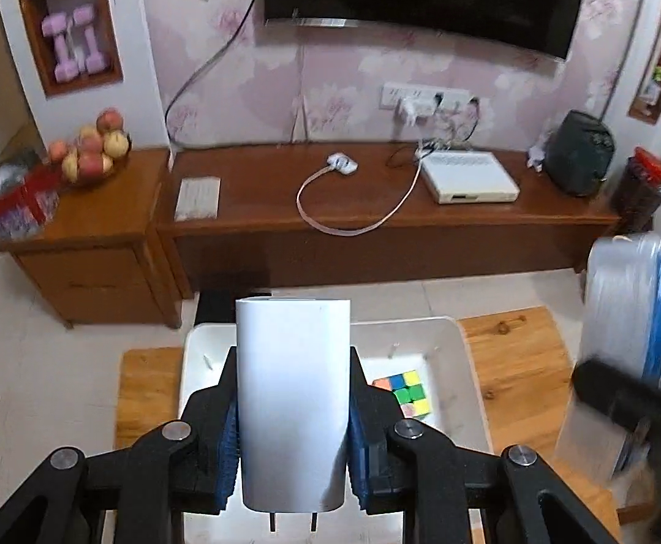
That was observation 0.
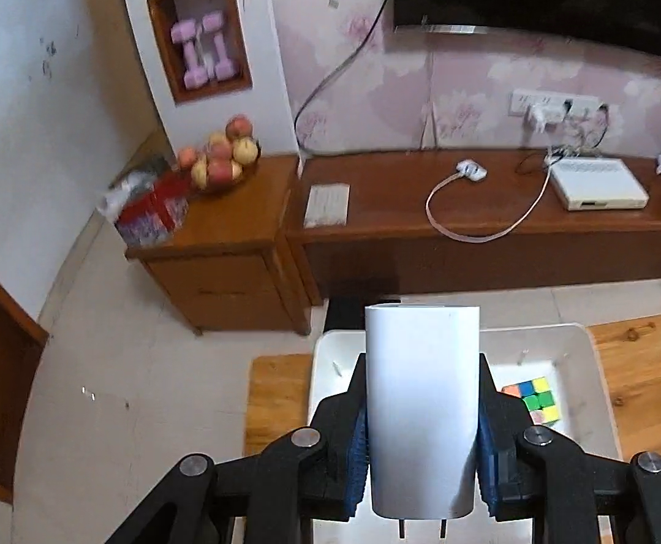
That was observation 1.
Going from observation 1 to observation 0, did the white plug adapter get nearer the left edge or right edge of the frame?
left edge
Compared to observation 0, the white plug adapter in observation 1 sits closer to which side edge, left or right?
right
